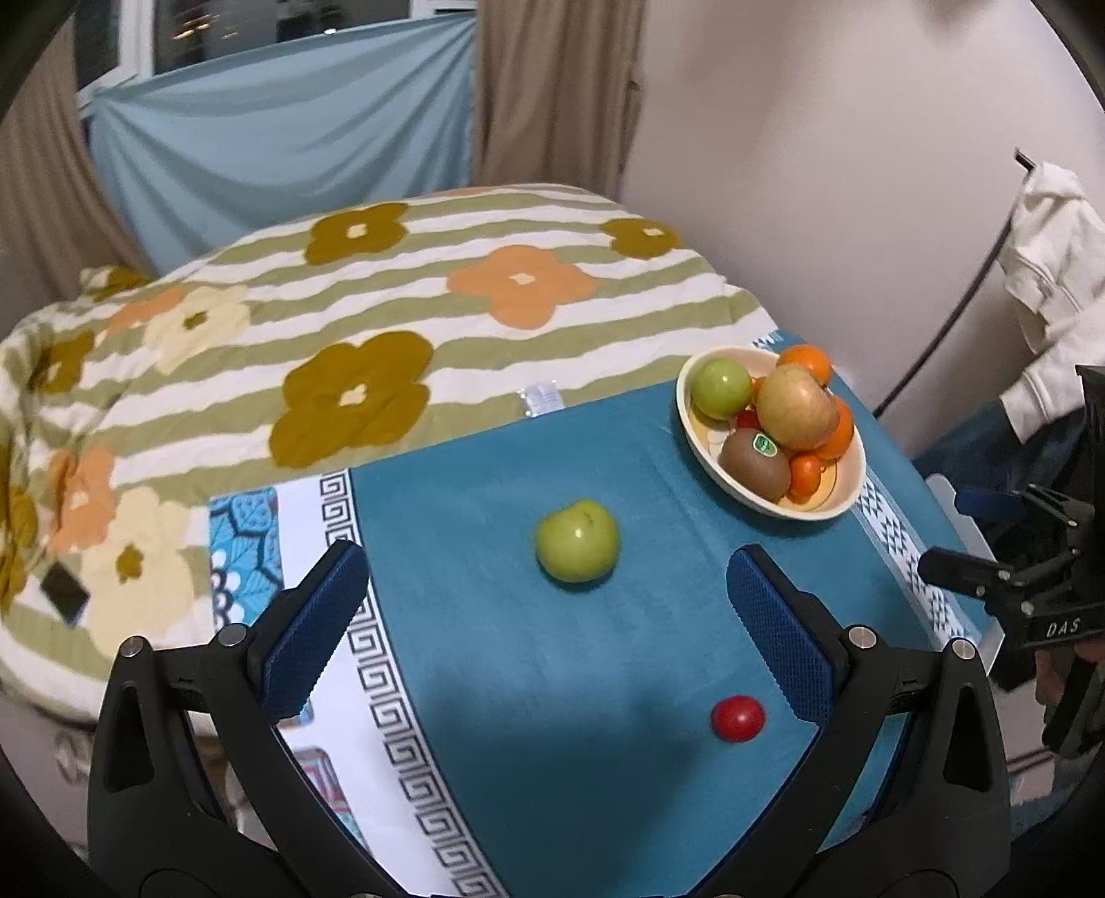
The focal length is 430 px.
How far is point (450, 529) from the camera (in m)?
0.282
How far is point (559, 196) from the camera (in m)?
1.115
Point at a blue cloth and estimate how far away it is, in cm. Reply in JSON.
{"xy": [561, 709], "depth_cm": 21.1}
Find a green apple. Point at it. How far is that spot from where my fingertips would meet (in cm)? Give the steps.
Where the fingertips would meet: at (548, 535), depth ≈ 13.1 cm
Green apple: at (577, 537), depth ≈ 23.9 cm
Forward = object depth - fingertip depth = 23.9 - 13.1 = 10.8 cm
Right of the fingertips ≈ 1.7 cm
Down from the fingertips ≈ 3.1 cm
Total distance = √(forward² + right² + down²) = √(10.8² + 1.7² + 3.1²) = 11.4 cm
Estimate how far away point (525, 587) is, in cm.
26.1
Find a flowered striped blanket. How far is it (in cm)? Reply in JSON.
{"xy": [347, 338], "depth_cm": 65.9}
